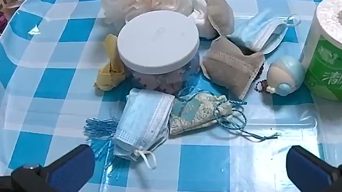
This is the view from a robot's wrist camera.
I need the width of the small round blue toy @ (x=284, y=73). I need it in cm. My estimate is 4.7 cm.
How far do you reckon the checked tablecloth @ (x=234, y=168) is from the small round blue toy @ (x=284, y=73)? I need it in cm. They're about 12.7 cm apart.
